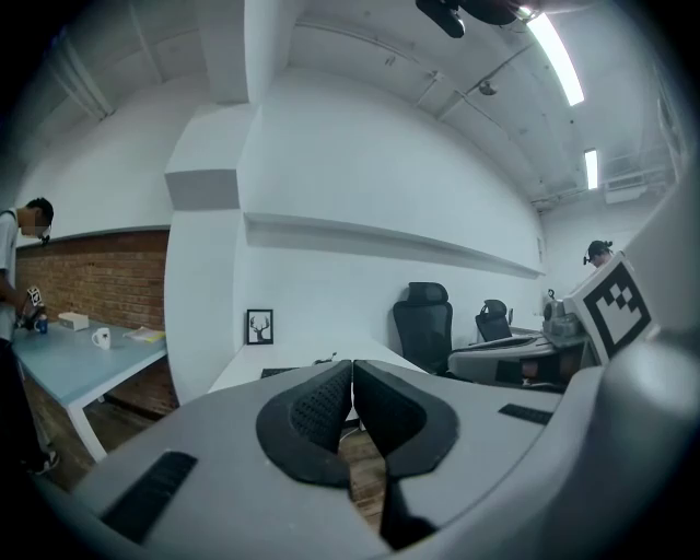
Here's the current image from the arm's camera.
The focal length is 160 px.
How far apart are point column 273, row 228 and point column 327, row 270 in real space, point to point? ~42.7cm.
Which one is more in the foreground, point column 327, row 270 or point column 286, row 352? Point column 286, row 352.
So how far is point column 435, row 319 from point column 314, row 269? ~94.3cm.
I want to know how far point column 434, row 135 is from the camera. ~131.4cm.
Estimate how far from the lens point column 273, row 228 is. ~93.3cm.
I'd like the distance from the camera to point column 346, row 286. ~107.3cm.
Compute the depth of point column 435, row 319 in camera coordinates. ~113.3cm.
